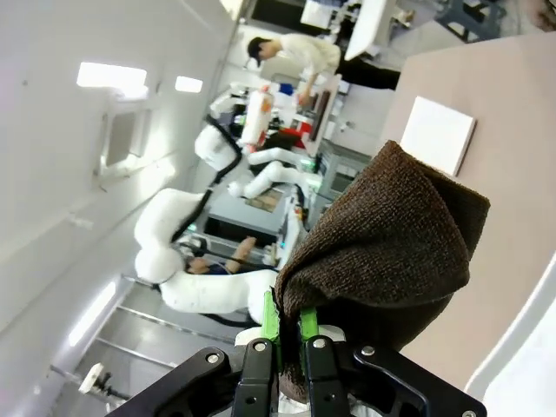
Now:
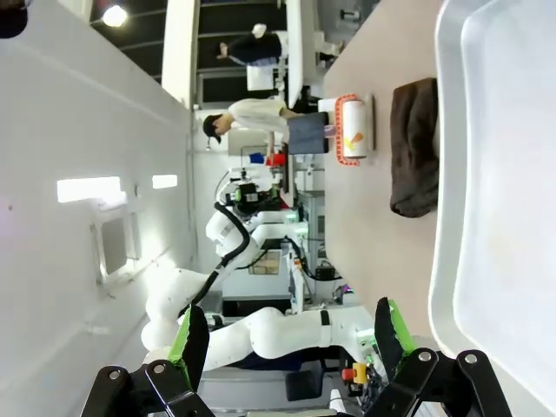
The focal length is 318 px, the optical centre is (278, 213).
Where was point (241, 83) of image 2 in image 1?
[296, 13]
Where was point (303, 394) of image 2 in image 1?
hidden
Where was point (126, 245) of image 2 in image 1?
[132, 140]
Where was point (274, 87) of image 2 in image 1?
[327, 27]
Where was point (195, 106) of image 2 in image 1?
[242, 20]
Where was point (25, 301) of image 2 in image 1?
[16, 181]
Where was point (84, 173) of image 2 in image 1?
[111, 60]
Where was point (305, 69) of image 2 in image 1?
[378, 31]
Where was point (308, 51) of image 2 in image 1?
[388, 14]
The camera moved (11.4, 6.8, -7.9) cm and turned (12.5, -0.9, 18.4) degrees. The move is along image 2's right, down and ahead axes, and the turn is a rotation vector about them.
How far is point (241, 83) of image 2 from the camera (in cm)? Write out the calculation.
Same point in image 1: (296, 13)
Lens distortion: too large to triangulate
Depth: about 566.4 cm
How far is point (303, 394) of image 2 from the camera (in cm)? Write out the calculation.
Same point in image 1: hidden, so can't triangulate
Depth: about 256.6 cm
